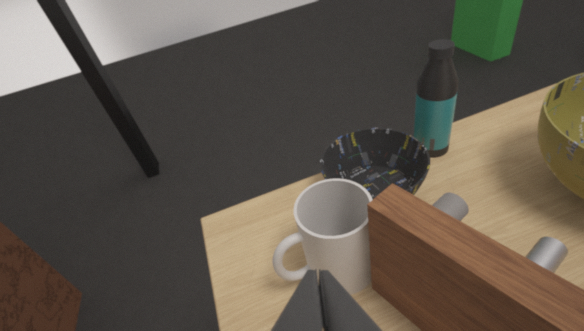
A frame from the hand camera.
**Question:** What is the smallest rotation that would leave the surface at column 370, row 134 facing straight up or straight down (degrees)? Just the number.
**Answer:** 77

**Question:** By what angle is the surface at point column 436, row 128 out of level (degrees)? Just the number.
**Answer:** 90

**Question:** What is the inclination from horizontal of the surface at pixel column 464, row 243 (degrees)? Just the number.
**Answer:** 0

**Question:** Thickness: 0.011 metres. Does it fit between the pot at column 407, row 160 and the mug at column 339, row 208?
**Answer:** Yes.

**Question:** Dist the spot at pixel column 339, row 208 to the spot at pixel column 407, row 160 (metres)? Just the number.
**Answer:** 0.150

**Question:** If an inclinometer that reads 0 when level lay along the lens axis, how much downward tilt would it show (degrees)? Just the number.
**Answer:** 40

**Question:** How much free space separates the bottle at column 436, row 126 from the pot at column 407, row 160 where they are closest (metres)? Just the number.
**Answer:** 0.029

